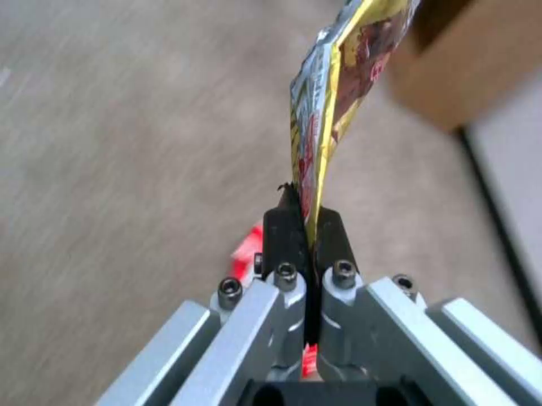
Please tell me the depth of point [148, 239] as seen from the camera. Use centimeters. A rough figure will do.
I'd say 30 cm.

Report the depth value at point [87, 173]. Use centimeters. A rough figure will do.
29 cm.

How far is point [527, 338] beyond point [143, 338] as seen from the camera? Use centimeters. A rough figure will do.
My estimate is 41 cm.

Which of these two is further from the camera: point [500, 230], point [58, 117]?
The more distant is point [500, 230].

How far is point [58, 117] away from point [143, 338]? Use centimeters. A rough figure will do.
roughly 20 cm

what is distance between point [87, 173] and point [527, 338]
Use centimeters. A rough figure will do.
They're about 96 cm apart.

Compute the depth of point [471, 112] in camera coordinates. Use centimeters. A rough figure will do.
I'd say 88 cm.

